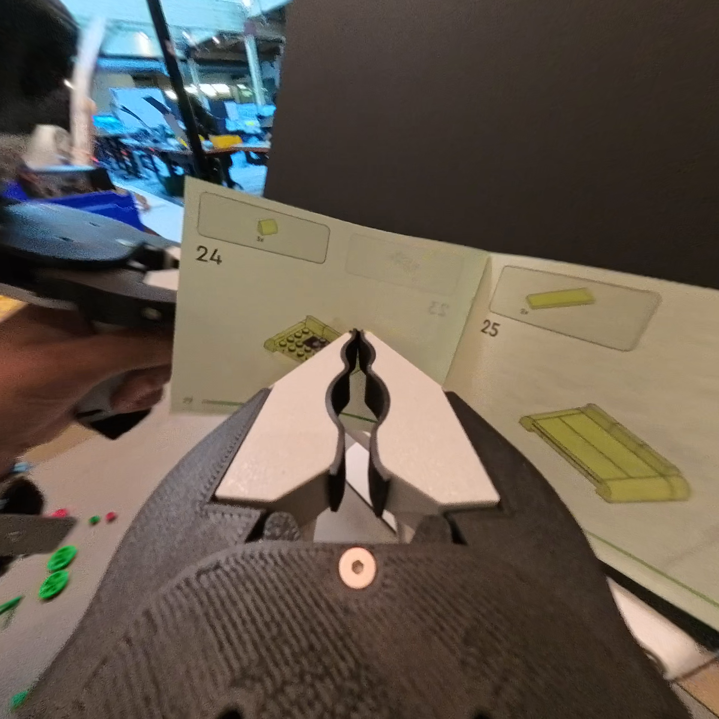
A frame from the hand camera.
In camera coordinates, the surface at (633, 300) has a depth of 10.3 centimetres.
Measured in 3D, the distance from the surface at (262, 300) to the upright instruction booklet near (576, 373) is 13.4 centimetres.
From the camera's viewpoint, the farther of the upright instruction booklet near (576, 373) and the surface at (115, 433) is the surface at (115, 433).
The picture puts the surface at (296, 164) at a depth of 22.8 centimetres.
The surface at (358, 52) sits 17.7 centimetres from the camera.
The estimated distance from the surface at (478, 699) to the surface at (633, 300) is 12.0 centimetres.
